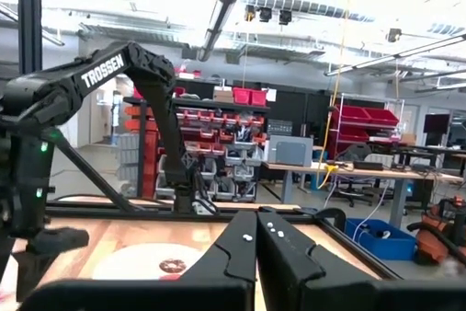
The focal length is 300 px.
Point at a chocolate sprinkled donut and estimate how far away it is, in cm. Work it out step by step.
Pixel: (172, 266)
Opposite edges: (159, 265), (186, 265)
Size in the image = 186 − 159 = 27 px
Physical size ≈ 4.3 cm
Depth = focal length × physical size / size in the image = 300 × 4.3 / 27 = 47.8 cm
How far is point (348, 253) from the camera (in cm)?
63.5
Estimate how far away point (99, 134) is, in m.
4.599
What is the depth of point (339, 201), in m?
3.638
